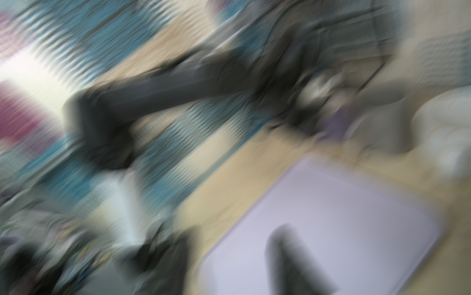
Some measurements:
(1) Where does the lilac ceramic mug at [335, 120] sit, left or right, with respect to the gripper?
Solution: right
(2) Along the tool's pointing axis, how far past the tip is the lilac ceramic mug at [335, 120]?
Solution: 29.2 cm
